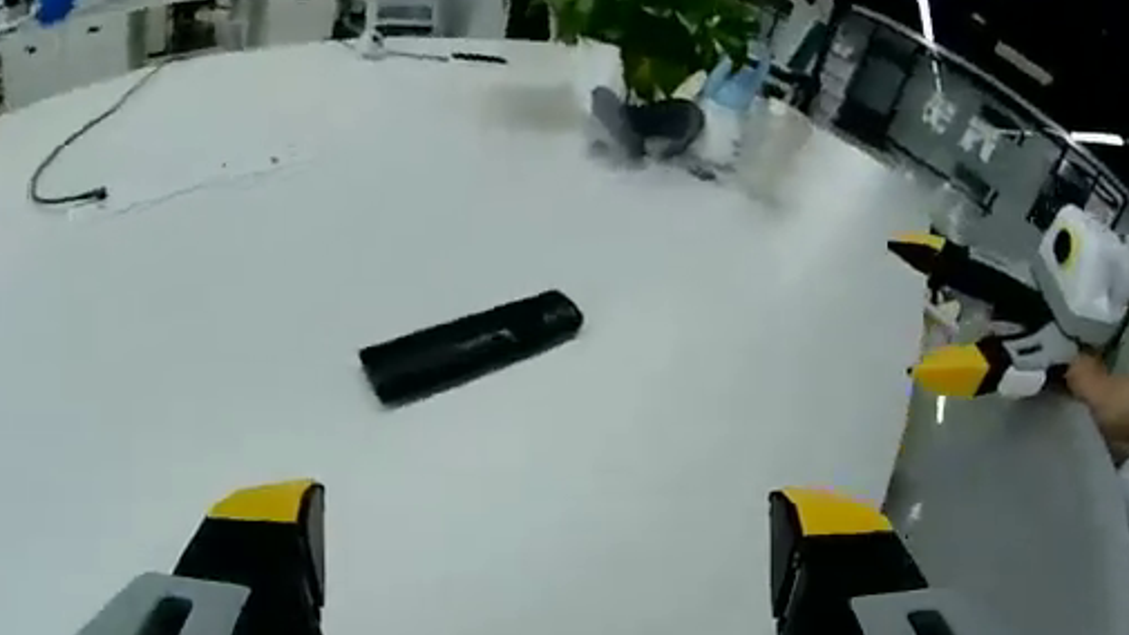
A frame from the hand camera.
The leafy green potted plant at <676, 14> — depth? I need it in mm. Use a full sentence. In camera coordinates, the leafy green potted plant at <676, 14> has a depth of 565 millimeters.
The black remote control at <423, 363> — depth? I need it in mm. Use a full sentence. In camera coordinates, the black remote control at <423, 363> has a depth of 266 millimeters.
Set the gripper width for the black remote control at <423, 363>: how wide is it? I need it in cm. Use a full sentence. A grasp on the black remote control at <423, 363> requires a jaw opening of about 3.6 centimeters.
